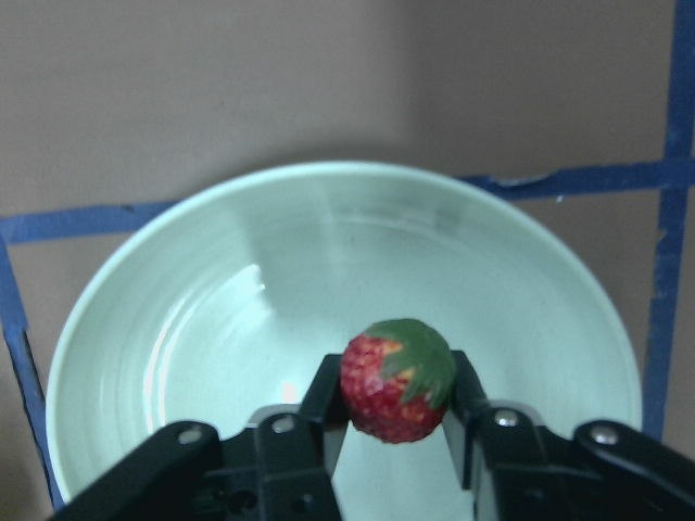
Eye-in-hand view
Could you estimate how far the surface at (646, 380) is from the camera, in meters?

~0.194 m

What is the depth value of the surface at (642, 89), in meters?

~0.165 m

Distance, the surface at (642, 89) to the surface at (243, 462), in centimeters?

~16.3 cm

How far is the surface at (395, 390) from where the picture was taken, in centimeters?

~12.6 cm

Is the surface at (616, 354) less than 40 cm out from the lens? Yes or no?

yes

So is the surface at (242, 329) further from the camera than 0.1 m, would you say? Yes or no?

yes

